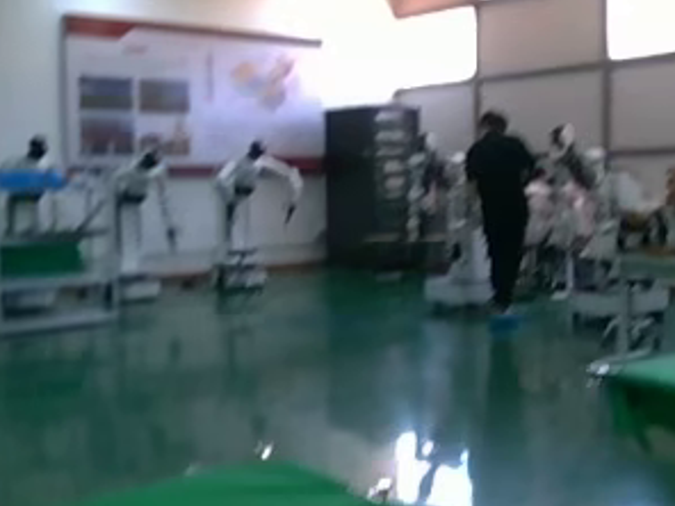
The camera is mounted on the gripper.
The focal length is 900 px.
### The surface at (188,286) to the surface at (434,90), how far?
349 cm.

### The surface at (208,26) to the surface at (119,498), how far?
863 cm.

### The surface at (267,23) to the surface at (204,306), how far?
351 cm.

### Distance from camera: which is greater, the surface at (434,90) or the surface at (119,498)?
The surface at (434,90).

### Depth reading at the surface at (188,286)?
910 cm.

